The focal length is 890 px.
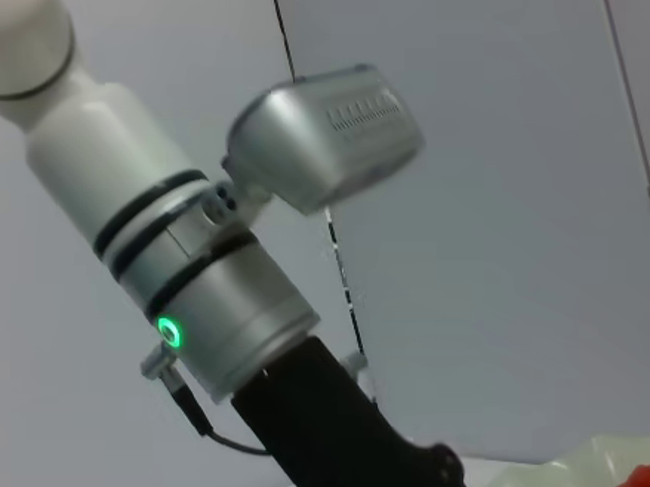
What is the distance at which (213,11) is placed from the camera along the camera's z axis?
0.961m

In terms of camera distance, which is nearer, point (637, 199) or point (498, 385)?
point (637, 199)

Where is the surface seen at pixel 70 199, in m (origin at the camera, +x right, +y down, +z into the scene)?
(-0.110, -0.019, 0.387)

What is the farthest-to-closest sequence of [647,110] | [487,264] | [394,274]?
1. [394,274]
2. [487,264]
3. [647,110]

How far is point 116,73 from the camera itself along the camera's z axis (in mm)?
905

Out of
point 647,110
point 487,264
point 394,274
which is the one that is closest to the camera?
point 647,110

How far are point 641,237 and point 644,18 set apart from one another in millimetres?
154

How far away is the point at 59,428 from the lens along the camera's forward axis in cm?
84.1

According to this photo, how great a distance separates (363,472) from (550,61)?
441 millimetres

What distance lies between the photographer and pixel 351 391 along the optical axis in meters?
0.375

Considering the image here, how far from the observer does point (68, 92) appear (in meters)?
0.391

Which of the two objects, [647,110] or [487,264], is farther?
[487,264]

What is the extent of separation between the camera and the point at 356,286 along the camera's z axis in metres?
0.979

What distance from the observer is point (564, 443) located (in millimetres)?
767

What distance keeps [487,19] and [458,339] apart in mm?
296

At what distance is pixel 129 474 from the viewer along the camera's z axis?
2.836 feet

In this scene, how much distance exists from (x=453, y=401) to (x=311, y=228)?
246 mm

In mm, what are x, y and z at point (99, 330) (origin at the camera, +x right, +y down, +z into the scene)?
(-219, 85, 867)

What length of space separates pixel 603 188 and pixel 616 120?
5.3cm

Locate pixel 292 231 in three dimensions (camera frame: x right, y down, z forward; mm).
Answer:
(-35, -13, 973)

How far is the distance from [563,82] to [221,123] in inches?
15.29

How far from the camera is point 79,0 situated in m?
0.896

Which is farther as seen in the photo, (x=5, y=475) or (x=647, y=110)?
(x=5, y=475)
